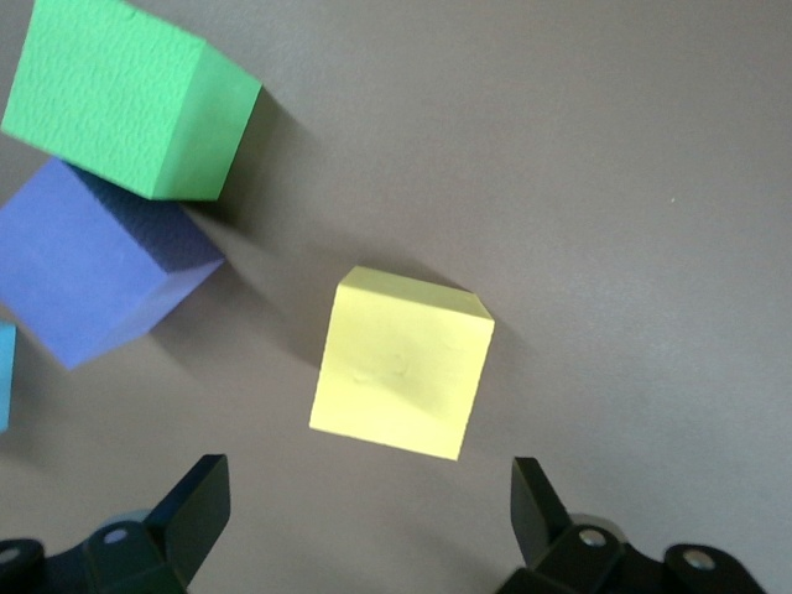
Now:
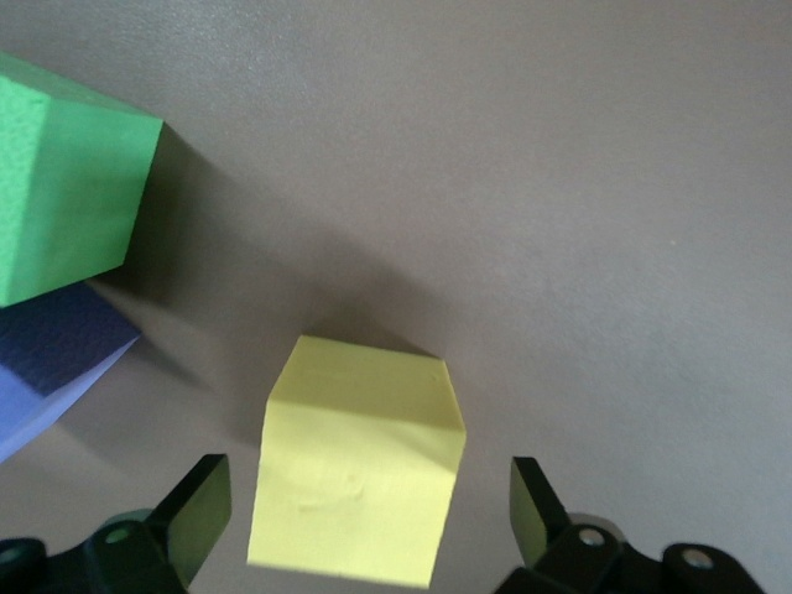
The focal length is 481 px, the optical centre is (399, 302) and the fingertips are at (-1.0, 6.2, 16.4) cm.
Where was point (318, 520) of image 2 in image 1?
[369, 391]
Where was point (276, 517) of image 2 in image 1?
[336, 386]
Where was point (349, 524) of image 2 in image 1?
[394, 396]
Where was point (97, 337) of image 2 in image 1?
[197, 249]
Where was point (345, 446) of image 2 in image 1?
[396, 328]
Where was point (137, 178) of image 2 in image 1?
[239, 126]
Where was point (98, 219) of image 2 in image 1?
[211, 152]
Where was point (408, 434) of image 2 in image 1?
[447, 321]
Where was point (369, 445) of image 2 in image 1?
[415, 328]
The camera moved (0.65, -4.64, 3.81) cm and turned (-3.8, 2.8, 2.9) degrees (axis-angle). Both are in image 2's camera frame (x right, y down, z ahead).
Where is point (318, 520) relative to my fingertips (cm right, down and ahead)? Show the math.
Same point in image 1: (369, 391)
Lens distortion: small
With the camera's turn undone = (369, 391) rotated by (3.8, -2.8, -2.9) degrees = (349, 361)
Shift in y = 361 - 520 = -159 px
Pixels from centre = 361 - 302 = 59 px
Depth = (focal length · move down - pixels from centre · move ahead) / shift = (481 · (-4.64) - 59 · 3.81) / (-159) = (-2231.84 - 224.79) / (-159) = -2456.63 / (-159) = 15.5 cm
Right of the camera = (x - centre x) · depth / focal length = (318 - 399) · 15.5 / 481 = -2.6 cm
Down from the camera = (y - centre y) · depth / focal length = (520 - 302) · 15.5 / 481 = 7.0 cm
From the fingertips = (right, down, depth) - fingertips = (-2.6, 7.0, 15.5) - (-1.0, 6.2, 16.4) = (-1.6, 0.8, -0.9) cm
Between the fingers? yes
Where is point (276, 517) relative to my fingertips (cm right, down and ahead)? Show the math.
Same point in image 1: (336, 386)
Lens distortion: small
With the camera's turn undone = (336, 386) rotated by (3.8, -2.8, -2.9) degrees = (316, 358)
Shift in y = 358 - 517 = -159 px
Pixels from centre = 358 - 302 = 56 px
Depth = (focal length · move down - pixels from centre · move ahead) / shift = (481 · (-4.64) - 56 · 3.81) / (-159) = (-2231.84 - 213.36) / (-159) = -2445.2 / (-159) = 15.4 cm
Right of the camera = (x - centre x) · depth / focal length = (276 - 399) · 15.4 / 481 = -3.9 cm
Down from the camera = (y - centre y) · depth / focal length = (517 - 302) · 15.4 / 481 = 6.9 cm
From the fingertips = (right, down, depth) - fingertips = (-3.9, 6.9, 15.4) - (-1.0, 6.2, 16.4) = (-2.9, 0.7, -1.0) cm
Between the fingers? maybe
